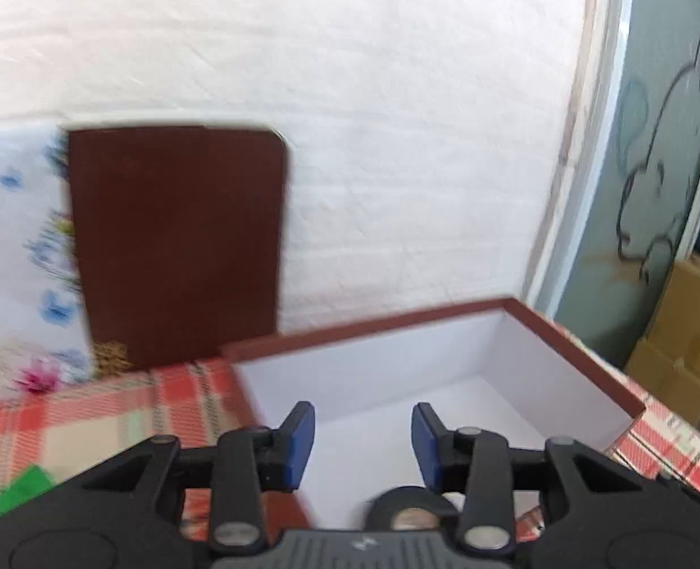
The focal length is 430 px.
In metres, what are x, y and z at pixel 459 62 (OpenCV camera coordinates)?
(0.127, -0.264, 0.442)

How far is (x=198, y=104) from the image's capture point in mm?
328

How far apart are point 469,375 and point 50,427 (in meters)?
0.399

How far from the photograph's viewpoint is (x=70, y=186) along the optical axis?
281mm

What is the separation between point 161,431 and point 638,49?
3.109 feet

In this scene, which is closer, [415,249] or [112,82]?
[112,82]

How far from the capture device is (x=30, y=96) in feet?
0.806

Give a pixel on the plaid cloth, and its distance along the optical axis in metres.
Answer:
[87, 419], 0.298 metres

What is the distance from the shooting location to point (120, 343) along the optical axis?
35.5cm

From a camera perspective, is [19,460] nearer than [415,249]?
Yes

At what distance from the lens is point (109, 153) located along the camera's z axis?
29.0 centimetres

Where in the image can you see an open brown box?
(571, 353)

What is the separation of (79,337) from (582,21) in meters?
0.795

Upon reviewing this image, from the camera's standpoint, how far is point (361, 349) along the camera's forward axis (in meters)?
0.317

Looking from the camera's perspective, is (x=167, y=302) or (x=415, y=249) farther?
(x=415, y=249)

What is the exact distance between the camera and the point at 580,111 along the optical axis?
0.567 metres

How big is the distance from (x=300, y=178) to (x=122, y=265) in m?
0.190

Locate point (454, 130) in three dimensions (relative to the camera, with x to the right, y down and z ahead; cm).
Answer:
(12.6, -18.9, 48.3)

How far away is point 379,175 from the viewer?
1.504 ft

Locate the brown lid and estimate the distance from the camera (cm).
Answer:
[176,244], 35.2 cm
